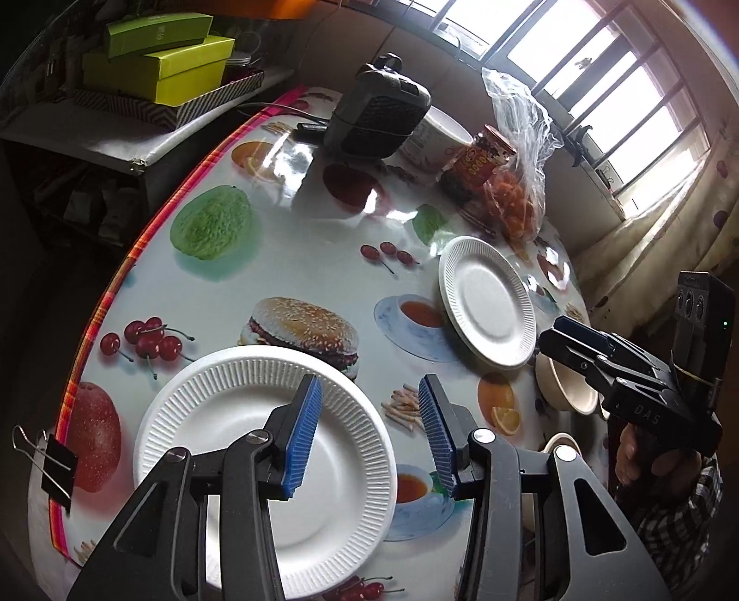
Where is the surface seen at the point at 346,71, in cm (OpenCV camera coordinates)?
(-4.9, -54.3, 47.7)

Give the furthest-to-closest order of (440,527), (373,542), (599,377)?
(440,527) → (373,542) → (599,377)

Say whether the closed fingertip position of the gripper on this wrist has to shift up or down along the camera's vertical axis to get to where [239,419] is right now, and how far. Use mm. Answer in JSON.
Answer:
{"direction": "down", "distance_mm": 38}

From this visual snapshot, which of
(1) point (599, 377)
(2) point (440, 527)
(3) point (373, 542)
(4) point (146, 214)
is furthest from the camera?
(4) point (146, 214)

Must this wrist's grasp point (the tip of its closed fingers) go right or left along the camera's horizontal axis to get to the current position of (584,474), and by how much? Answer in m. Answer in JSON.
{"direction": "right", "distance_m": 0.060}

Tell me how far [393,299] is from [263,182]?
0.603ft

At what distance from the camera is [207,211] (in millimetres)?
220

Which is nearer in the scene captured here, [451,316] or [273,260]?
[273,260]

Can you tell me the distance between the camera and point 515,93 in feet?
1.076

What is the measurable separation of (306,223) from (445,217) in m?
0.218

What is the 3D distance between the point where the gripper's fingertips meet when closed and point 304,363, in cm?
7.3

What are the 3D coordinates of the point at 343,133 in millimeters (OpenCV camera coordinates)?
(-29, -215, 298)

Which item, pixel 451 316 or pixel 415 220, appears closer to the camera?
pixel 451 316

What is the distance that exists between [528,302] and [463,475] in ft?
1.201

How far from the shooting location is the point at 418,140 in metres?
0.396

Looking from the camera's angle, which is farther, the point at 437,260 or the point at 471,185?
the point at 471,185

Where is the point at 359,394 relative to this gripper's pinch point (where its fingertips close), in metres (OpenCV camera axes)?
(-0.006, 0.026, 0.070)

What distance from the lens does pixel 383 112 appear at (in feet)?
0.914

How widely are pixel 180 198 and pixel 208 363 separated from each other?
0.558ft

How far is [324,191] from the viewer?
29.9 centimetres

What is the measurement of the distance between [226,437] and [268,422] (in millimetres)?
100

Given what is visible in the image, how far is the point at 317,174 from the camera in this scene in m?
0.308

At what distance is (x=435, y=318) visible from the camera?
0.286 meters

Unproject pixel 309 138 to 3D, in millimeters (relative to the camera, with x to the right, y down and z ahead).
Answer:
(-81, -237, 336)

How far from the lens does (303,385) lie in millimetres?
111

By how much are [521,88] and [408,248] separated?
1.260 feet

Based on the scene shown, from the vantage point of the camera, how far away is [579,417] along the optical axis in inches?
13.42
